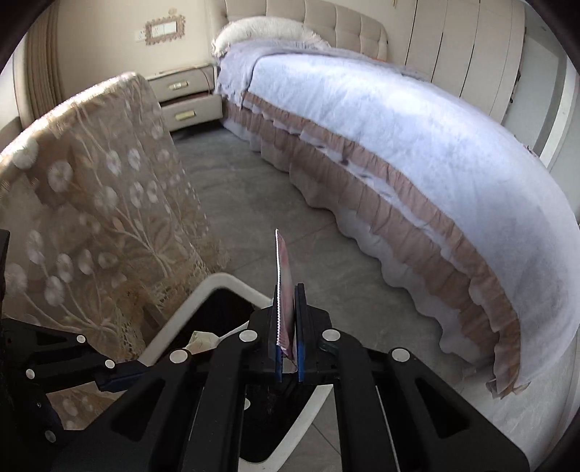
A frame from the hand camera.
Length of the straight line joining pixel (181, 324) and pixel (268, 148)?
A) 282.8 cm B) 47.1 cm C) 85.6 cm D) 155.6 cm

C)

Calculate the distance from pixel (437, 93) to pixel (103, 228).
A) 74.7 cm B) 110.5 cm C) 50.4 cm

B)

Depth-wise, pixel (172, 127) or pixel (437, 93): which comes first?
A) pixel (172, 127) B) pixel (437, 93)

B)

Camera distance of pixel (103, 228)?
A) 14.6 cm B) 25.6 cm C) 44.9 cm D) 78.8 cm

A)

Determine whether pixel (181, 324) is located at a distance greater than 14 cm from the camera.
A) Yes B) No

A)

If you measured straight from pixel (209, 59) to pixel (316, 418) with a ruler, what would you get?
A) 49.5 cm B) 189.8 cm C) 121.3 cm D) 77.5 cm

B)

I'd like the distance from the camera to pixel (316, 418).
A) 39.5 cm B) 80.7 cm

A)

